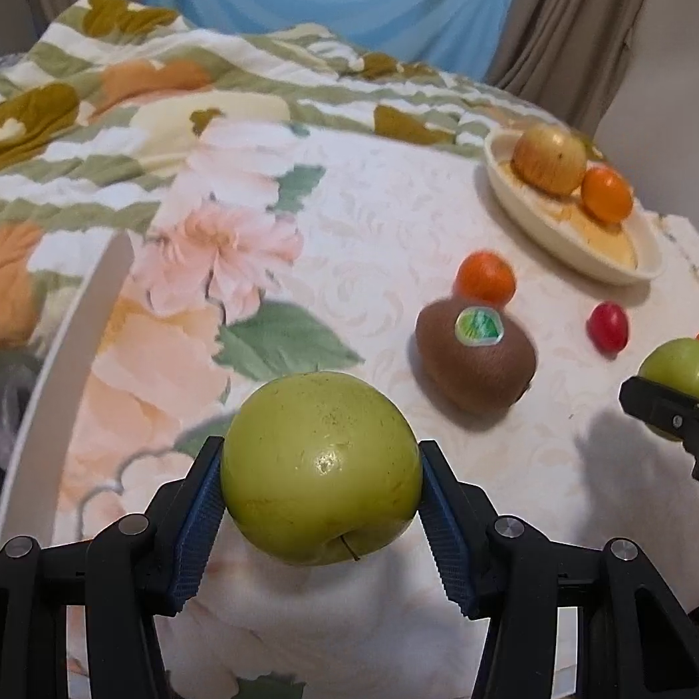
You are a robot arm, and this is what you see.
1. Panning a tight window horizontally from the green apple located at x=320, y=456 toward the small red fruit located at x=608, y=324: is that a pan to the right or left?
a: right b: left
a: right
2. Leaving out the nearer of the small red fruit located at x=608, y=324 and the green apple located at x=320, y=456 to the camera, is the green apple located at x=320, y=456 the one left?
a: yes b: no
b: no
3. For a time-of-flight sensor at the lens, would the green apple located at x=320, y=456 or the small red fruit located at x=608, y=324 return its echo earlier? Pick the small red fruit located at x=608, y=324 or the green apple located at x=320, y=456.
a: the small red fruit b: the green apple
b: the green apple
